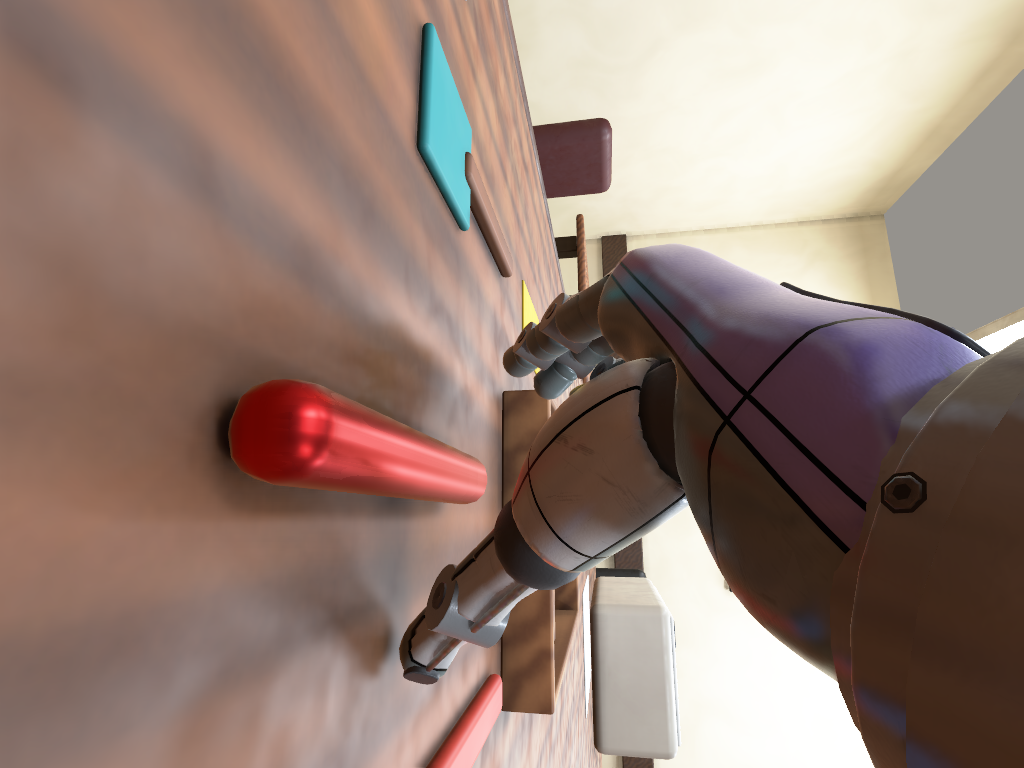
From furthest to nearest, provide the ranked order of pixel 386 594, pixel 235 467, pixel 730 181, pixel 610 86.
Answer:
1. pixel 730 181
2. pixel 610 86
3. pixel 386 594
4. pixel 235 467

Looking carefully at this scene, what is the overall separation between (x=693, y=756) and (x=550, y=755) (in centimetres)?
370.3

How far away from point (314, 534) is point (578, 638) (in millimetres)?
991

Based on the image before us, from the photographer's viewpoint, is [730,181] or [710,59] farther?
[730,181]

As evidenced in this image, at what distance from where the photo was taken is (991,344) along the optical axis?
276.3cm

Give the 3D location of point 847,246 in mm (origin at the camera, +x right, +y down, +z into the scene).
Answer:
(2525, -1035, 3906)

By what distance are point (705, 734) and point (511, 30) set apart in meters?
4.107

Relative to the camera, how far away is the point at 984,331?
2864mm

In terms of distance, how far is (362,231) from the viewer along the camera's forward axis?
13.9 centimetres

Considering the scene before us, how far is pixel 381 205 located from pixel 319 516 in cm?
9.0

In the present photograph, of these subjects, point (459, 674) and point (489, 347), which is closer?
point (459, 674)

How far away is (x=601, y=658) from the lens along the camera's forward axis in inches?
59.08

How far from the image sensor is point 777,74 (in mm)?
2640

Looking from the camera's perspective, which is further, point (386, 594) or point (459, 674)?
point (459, 674)

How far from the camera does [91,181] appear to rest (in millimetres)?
65

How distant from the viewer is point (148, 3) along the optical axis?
74 mm

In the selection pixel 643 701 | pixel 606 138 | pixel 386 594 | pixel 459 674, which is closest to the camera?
pixel 386 594

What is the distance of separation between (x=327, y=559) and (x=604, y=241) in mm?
4344

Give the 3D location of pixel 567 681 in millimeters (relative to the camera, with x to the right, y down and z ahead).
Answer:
(76, 407, 710)

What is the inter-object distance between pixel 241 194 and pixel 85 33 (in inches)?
1.17

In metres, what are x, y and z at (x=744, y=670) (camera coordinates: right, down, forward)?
(1.529, 1.885, 3.415)

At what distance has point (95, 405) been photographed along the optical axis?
6.4cm

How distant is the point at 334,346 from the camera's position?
0.123 metres
